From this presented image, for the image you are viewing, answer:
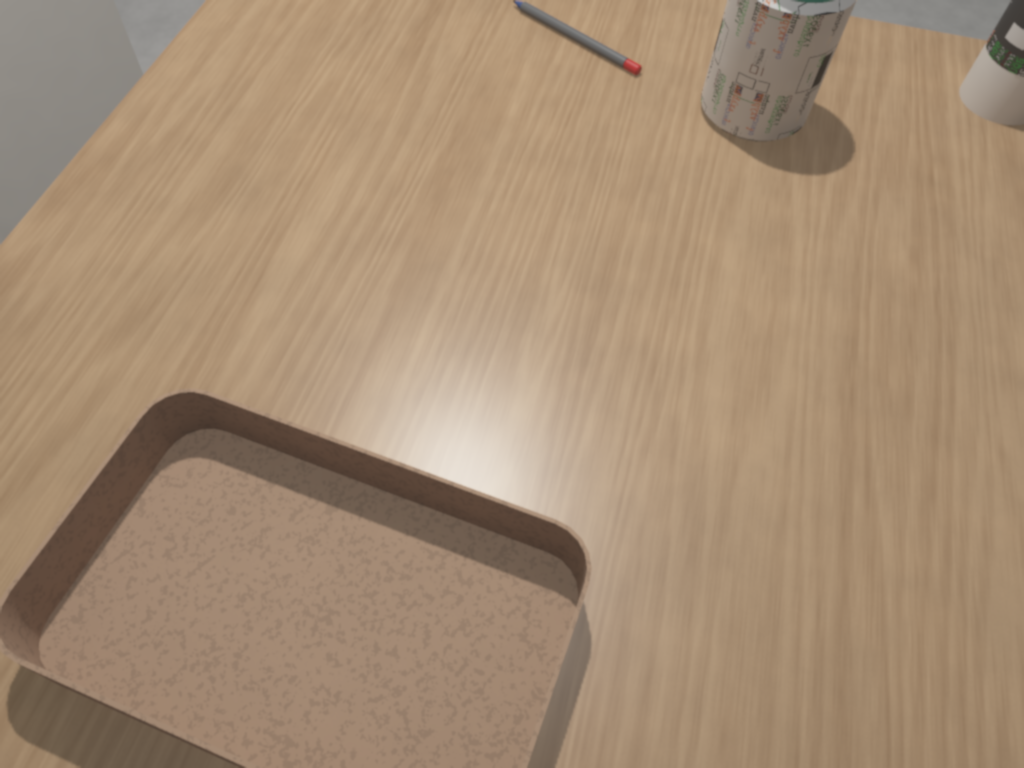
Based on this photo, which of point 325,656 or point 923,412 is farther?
point 923,412

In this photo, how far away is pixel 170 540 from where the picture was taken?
40.3 cm

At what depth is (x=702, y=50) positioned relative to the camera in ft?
2.132

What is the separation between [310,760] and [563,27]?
21.97 inches

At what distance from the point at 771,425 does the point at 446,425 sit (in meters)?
0.186

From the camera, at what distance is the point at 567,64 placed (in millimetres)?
633

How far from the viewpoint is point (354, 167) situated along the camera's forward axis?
56.0 cm

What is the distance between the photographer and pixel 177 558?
398 millimetres

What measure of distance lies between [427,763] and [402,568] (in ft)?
0.297

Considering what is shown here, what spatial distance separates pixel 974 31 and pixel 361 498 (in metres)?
2.023

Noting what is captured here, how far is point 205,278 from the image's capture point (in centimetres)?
50.0

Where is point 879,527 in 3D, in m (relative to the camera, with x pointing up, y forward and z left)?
(-0.076, 0.425, -0.196)

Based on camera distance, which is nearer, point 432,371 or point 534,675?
point 534,675

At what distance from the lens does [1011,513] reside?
0.432 meters

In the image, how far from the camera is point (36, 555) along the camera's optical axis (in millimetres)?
358

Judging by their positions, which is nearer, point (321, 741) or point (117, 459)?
point (321, 741)

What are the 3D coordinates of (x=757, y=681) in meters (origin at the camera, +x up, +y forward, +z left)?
(-0.141, 0.379, -0.117)
